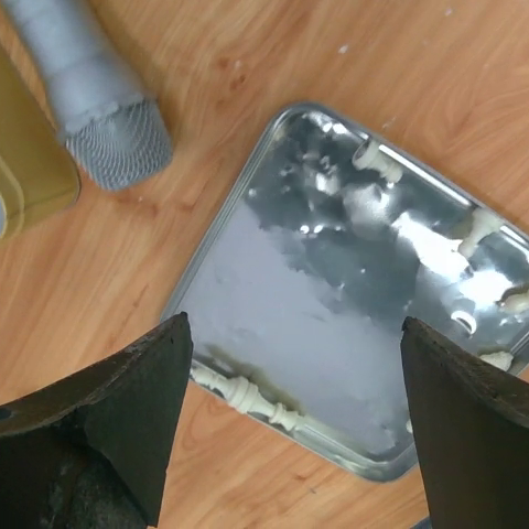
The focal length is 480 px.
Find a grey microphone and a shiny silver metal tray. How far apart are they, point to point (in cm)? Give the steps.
Grey microphone: at (105, 110), depth: about 20.2 cm
Shiny silver metal tray: at (325, 259), depth: about 26.3 cm
Offset across the image: about 11.5 cm
Depth offset = 26.3 - 20.2 = 6.1 cm
Total distance = sqrt(offset across the image^2 + depth offset^2) = sqrt(11.5^2 + 6.1^2) = 13.0 cm
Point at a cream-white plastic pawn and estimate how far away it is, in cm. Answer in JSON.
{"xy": [368, 159], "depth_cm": 22.4}
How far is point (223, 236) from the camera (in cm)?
26.8
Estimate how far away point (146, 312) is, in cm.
29.9
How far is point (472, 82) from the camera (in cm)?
21.6
